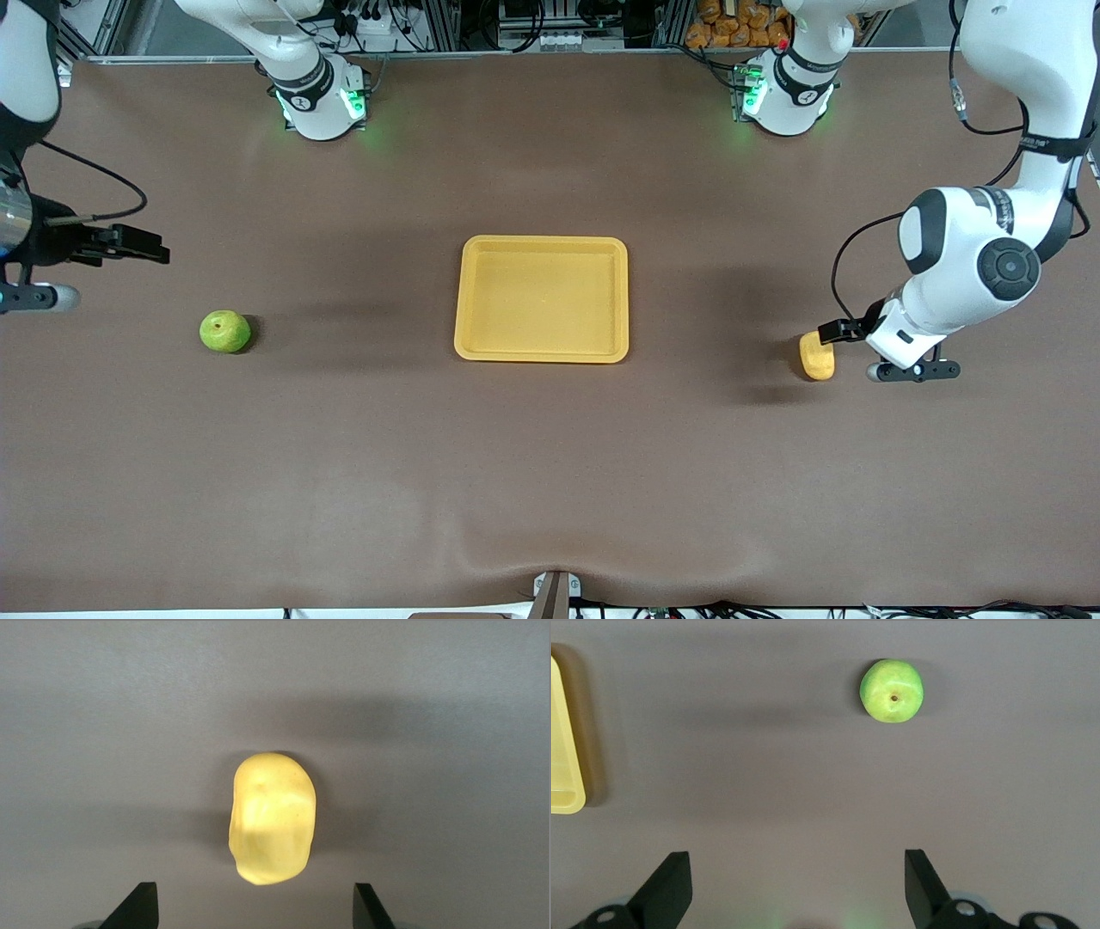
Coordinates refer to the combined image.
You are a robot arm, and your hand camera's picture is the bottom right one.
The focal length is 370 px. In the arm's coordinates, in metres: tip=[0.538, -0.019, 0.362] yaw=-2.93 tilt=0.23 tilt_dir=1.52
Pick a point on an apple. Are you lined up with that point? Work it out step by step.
Apple: pixel (893, 691)
Where the gripper would land: (827, 682)
Offset right in the image ~ 0.084 m
Offset up in the image ~ 0.004 m
Image right, in the arm's axes = (cos(yaw), sin(yaw)) = (cos(-2.93), sin(-2.93)) = (-0.978, -0.210)
Image up, in the arm's axes = (-sin(yaw), cos(yaw)) = (0.210, -0.978)
Move = offset right * image right + offset up * image up = 0.084 * (-0.978, -0.210) + 0.004 * (0.210, -0.978) = (-0.081, -0.022) m
Target = tip + move = (0.538, -0.019) + (-0.081, -0.022) = (0.457, -0.041) m
Distance to move = sqrt((-0.081)**2 + (-0.022)**2) = 0.084 m
Lined up (within 0.02 m)? 0.084 >= 0.02, so no
